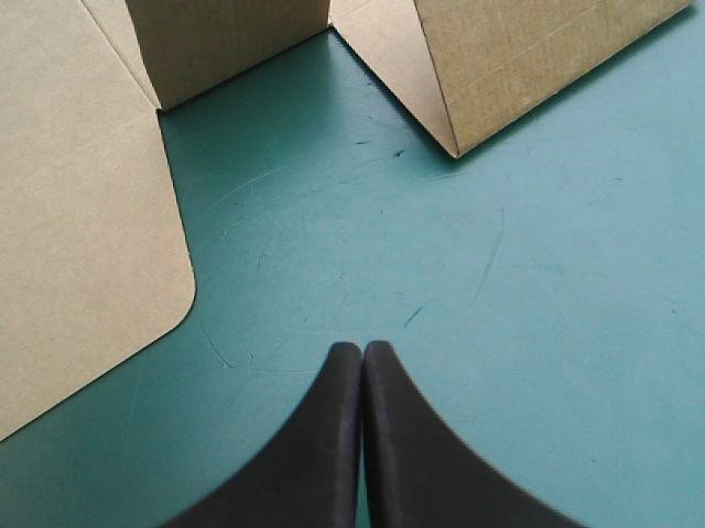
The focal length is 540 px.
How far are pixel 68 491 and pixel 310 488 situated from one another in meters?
0.181

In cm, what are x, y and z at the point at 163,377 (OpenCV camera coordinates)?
(-7.5, 5.6, 21.9)

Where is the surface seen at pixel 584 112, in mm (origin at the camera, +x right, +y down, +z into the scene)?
(114, -62, 268)

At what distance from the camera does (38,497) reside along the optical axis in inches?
7.98

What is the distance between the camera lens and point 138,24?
20.9cm

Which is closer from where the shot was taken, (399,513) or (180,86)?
(399,513)

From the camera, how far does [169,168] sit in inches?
10.02

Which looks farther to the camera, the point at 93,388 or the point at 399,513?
the point at 93,388

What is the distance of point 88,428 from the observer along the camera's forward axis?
0.212 metres

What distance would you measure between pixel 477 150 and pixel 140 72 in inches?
6.73

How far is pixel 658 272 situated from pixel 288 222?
0.163 metres

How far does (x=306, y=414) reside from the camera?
0.088m

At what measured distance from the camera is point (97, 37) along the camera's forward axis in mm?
282

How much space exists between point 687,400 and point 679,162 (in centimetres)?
11.0

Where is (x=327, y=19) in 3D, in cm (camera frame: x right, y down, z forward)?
(-1.2, -11.2, 27.8)

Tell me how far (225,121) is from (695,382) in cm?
23.5

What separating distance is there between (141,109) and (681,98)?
265mm

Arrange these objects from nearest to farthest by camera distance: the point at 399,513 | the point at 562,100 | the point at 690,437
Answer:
1. the point at 399,513
2. the point at 690,437
3. the point at 562,100

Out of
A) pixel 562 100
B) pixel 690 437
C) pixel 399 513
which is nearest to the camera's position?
pixel 399 513

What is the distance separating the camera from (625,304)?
0.764ft

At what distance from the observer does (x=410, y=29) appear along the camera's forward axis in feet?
0.938

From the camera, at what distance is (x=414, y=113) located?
265 millimetres

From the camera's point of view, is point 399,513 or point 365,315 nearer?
point 399,513
